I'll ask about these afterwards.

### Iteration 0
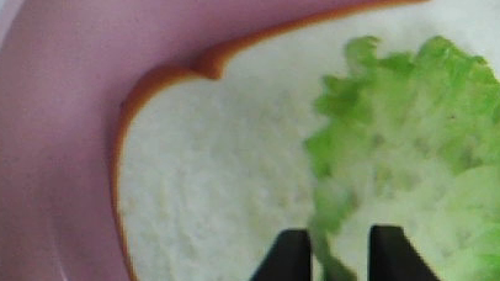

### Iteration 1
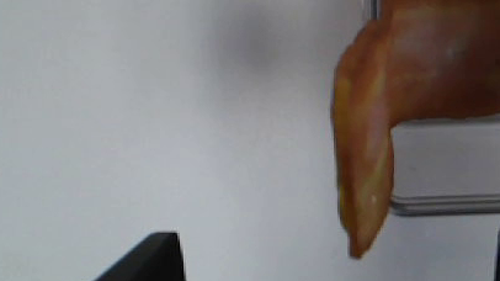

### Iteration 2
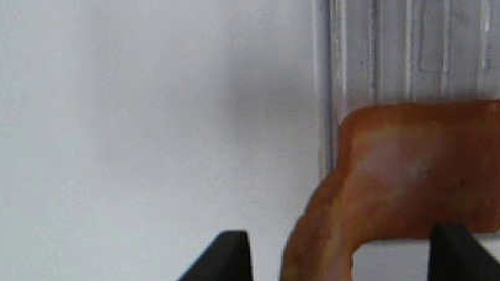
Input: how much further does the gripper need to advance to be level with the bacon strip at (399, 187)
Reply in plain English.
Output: The remaining forward travel before the fingers are even with the bacon strip at (399, 187) is 2.4 in.
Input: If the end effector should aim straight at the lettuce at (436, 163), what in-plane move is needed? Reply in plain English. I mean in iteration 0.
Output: In the wrist camera view, aligning the jaws with the lettuce at (436, 163) takes a move of 1.1 in right and 0.1 in up.
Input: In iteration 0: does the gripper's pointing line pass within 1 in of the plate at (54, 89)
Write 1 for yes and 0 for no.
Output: 0
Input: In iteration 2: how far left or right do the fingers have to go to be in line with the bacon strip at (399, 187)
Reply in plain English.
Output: The off-center distance of the bacon strip at (399, 187) from the gripper centerline is 0.8 in right.
